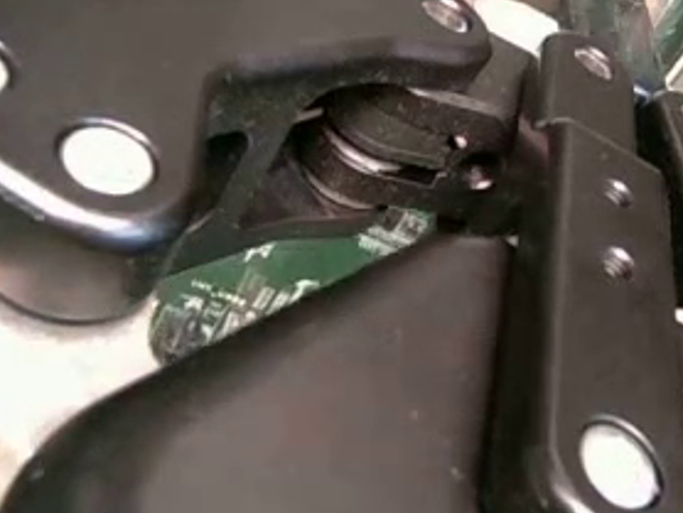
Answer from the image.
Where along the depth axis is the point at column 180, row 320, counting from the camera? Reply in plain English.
Roughly 0.241 m.

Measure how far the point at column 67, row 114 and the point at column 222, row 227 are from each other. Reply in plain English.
Roughly 0.030 m in a straight line.

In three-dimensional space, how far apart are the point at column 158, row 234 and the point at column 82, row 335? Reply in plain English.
Close to 0.010 m.

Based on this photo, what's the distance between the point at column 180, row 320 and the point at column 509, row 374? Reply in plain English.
Roughly 0.173 m.

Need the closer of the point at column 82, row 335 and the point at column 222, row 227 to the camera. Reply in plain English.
The nearer one is the point at column 82, row 335.

